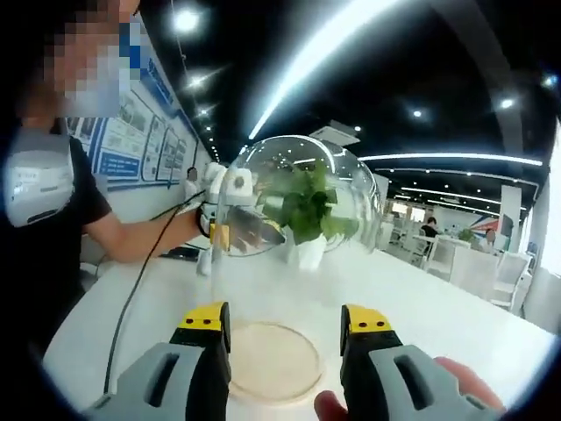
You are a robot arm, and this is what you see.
- Depth to the point at (282,317), please.
- Around 1.0 ft
- Work out how far the point at (304,107) is from the camera's viewpoint.
- Around 10.6 ft
- distance from the point at (428,226) to the point at (301,95)?
- Around 11.7 ft
- Tell me which of the point at (301,95) and the point at (308,70) sits nearer to the lens.
- The point at (308,70)
